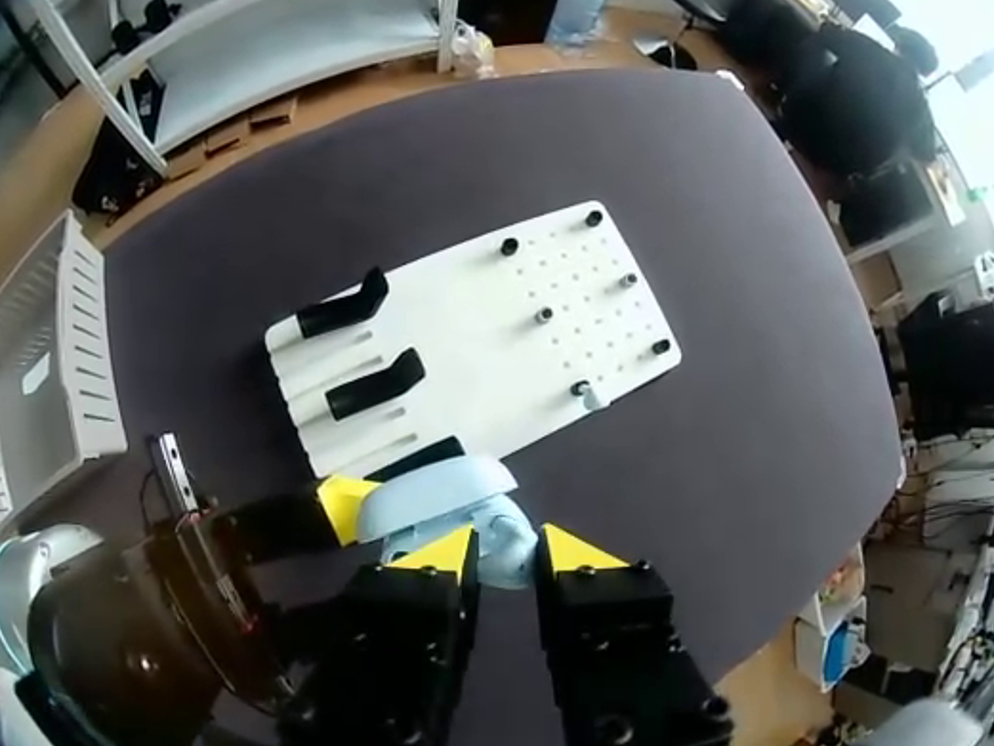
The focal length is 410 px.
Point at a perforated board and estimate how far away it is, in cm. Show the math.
Pixel: (502, 369)
Edge pixels: (434, 254), (512, 450)
Apparent size = √((512 - 434)² + (450 - 254)²) = 211 px
Physical size ≈ 15.8 cm
Distance from the camera = focal length × physical size / apparent size = 410 × 15.8 / 211 = 30.7 cm
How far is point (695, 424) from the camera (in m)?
0.326
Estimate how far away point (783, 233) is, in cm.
38.6
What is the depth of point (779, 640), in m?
1.028
